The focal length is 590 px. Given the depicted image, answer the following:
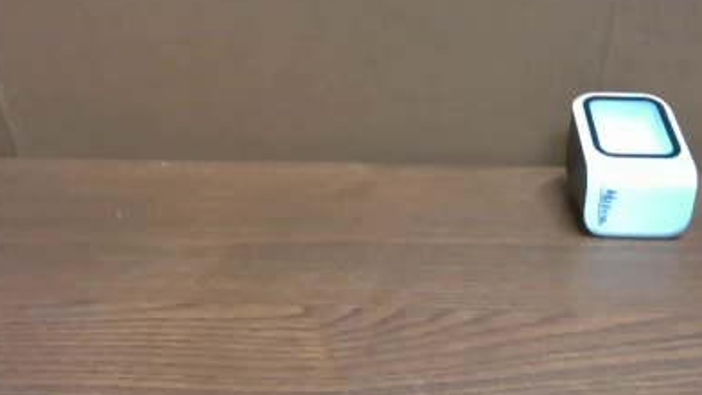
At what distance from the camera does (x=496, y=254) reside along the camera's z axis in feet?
1.51

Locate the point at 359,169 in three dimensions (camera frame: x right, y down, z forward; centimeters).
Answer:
(1.1, -2.8, 61.7)

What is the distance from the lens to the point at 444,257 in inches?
17.99

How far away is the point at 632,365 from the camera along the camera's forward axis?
33.6 cm

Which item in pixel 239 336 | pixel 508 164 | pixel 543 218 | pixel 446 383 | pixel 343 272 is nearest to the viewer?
pixel 446 383

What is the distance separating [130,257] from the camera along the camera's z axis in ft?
1.57

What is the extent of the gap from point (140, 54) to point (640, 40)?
20.20 inches

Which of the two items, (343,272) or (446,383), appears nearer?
(446,383)

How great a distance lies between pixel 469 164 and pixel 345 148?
0.14 metres

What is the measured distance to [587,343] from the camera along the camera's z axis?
14.07 inches

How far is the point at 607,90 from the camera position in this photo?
0.58 meters

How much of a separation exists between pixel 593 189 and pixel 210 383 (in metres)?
0.32

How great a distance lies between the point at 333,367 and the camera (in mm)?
352

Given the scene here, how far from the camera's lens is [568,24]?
560 mm

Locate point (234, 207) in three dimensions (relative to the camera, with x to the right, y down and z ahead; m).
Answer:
(-0.106, 0.010, 0.550)

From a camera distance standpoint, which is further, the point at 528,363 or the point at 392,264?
the point at 392,264

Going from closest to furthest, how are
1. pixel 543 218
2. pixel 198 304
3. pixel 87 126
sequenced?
pixel 198 304, pixel 543 218, pixel 87 126

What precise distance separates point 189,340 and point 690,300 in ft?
1.14

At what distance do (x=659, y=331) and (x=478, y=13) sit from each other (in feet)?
1.14

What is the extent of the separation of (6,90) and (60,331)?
0.42m

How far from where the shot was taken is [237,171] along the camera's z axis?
627 millimetres

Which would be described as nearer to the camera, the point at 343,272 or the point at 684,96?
the point at 343,272

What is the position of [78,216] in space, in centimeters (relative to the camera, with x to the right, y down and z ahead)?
(-24.3, 1.8, 54.7)
